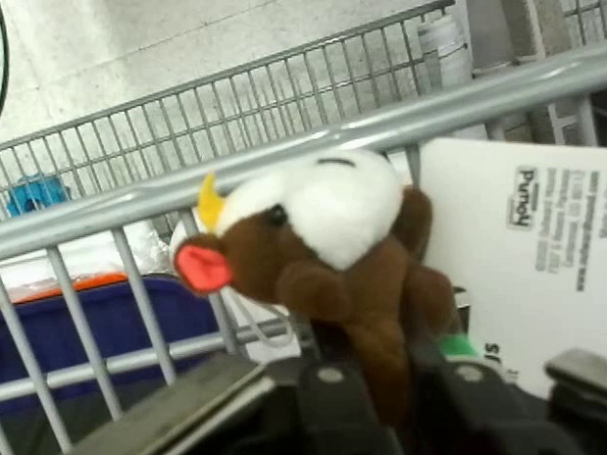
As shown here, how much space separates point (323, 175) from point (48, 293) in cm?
50.5

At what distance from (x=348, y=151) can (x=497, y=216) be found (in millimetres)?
39

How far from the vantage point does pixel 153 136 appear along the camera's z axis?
0.807 meters

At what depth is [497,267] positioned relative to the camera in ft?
0.579

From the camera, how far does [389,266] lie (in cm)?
16.5

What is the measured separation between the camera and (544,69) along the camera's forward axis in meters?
0.192

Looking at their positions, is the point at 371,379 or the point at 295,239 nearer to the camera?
the point at 371,379

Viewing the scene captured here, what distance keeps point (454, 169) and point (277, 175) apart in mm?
43

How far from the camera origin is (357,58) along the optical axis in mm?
822

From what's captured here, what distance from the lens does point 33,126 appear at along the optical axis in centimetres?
92.7

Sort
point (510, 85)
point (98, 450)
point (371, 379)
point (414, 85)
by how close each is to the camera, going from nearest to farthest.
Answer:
point (98, 450), point (371, 379), point (510, 85), point (414, 85)

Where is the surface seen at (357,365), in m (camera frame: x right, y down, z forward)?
(0.010, 0.026, 0.135)

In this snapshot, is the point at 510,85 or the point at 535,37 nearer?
the point at 510,85

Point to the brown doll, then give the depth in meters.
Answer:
[386, 302], 0.163 meters

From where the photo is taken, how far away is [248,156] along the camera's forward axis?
0.660 ft

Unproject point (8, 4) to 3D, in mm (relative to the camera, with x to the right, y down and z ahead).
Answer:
(-368, -278, 885)

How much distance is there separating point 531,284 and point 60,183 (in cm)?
82.2

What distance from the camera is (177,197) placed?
200 mm
